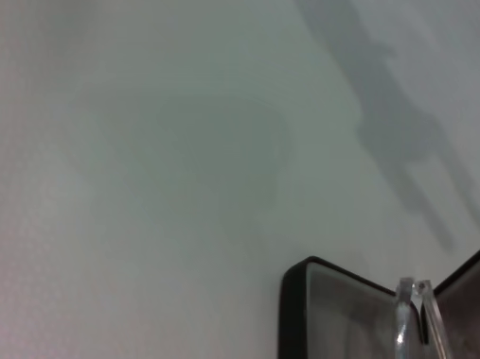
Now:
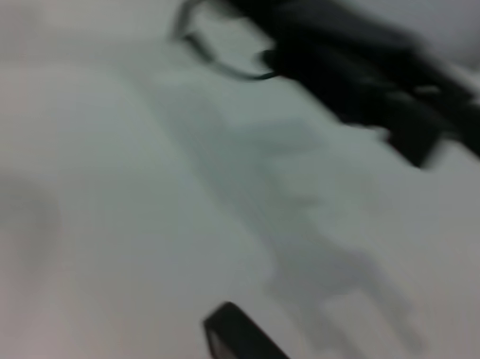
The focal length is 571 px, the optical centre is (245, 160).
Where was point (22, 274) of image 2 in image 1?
[32, 68]
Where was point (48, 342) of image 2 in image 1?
[64, 182]
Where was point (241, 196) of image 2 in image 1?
[305, 60]
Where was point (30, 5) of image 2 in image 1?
out of view
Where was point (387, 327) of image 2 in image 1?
[441, 265]
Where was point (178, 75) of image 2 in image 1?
out of view
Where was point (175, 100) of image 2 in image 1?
out of view
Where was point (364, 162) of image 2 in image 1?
[424, 65]
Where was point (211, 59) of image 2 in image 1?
out of view
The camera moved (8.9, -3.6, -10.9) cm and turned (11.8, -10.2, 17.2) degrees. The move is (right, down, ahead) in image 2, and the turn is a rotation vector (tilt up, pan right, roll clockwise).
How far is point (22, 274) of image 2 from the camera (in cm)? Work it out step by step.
Match in image 1: (32, 68)
Lens distortion: small
Without the rotation = (32, 68) rotated by (-11.8, 10.2, -17.2) degrees = (141, 235)
Shift in x = 141 - 22 = 119 px
Pixels from centre = 141 - 245 = -104 px
Depth = (focal length * move right - pixels from centre * move ahead) / shift = (571 * 8.9 - (-104) * (-10.9)) / 119 = (5081.9 - 1133.6) / 119 = 3948.3 / 119 = 33.2 cm
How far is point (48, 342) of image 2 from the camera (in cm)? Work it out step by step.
Match in image 1: (64, 182)
Lens distortion: small
Without the rotation = (64, 182) rotated by (-11.8, 10.2, -17.2) degrees = (197, 336)
Shift in x = 197 - 48 = 149 px
Pixels from centre = 197 - 245 = -48 px
Depth = (focal length * move right - pixels from centre * move ahead) / shift = (571 * 8.9 - (-48) * (-10.9)) / 149 = (5081.9 - 523.2) / 149 = 4558.7 / 149 = 30.6 cm
